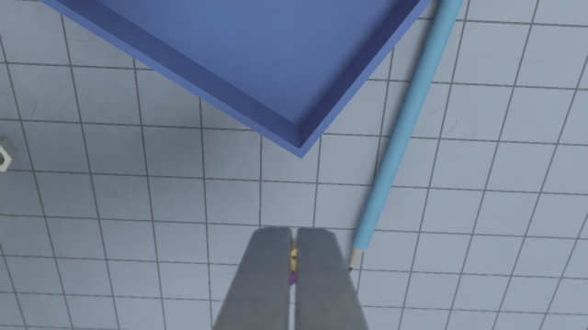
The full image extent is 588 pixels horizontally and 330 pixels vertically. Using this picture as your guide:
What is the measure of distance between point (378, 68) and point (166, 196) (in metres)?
0.106

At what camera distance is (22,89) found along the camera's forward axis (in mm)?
204

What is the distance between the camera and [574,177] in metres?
0.223

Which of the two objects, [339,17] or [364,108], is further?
[364,108]

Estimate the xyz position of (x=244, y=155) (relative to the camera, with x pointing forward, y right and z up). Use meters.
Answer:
(0.219, -0.020, 0.004)

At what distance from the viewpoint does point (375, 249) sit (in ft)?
0.802

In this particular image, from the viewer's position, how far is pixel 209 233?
24.0 cm

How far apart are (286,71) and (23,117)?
0.107 metres

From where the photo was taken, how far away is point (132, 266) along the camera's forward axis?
0.824ft

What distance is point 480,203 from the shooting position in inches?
9.07

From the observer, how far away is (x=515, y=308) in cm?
26.3

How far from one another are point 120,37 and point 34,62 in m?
0.048

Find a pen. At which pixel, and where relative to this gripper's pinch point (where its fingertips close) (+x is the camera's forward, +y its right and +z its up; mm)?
(405, 123), offset (106, 43, 29)

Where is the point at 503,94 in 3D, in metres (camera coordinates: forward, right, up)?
(0.204, 0.081, 0.027)

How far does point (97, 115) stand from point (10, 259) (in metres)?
0.094

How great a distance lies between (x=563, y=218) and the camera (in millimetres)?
234

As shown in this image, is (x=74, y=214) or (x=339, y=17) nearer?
(x=339, y=17)

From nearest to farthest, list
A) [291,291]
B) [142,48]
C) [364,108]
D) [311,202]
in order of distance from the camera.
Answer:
[142,48], [364,108], [311,202], [291,291]
